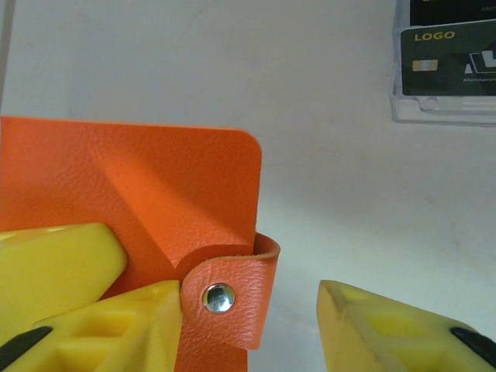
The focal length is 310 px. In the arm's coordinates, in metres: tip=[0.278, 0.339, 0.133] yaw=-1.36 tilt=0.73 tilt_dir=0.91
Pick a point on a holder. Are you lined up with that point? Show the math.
Holder: pixel (140, 187)
Where the gripper would land if lowered straight down: (250, 294)
Offset right in the picture ≈ -0.019 m
Offset up in the picture ≈ 0.032 m
Picture right, in the arm's axes = (cos(yaw), sin(yaw)) = (cos(-1.36), sin(-1.36)) = (0.209, -0.978)
Picture up, in the arm's axes = (-sin(yaw), cos(yaw)) = (0.978, 0.209)
Move = offset right × picture right + offset up × picture up = -0.019 × (0.209, -0.978) + 0.032 × (0.978, 0.209) = (0.027, 0.025) m
Goal = tip + move = (0.278, 0.339) + (0.027, 0.025) = (0.305, 0.364) m
Length of the move = √(0.027² + 0.025²) = 0.037 m
Lined up (within 0.02 m)? 0.037 ≥ 0.02, so no
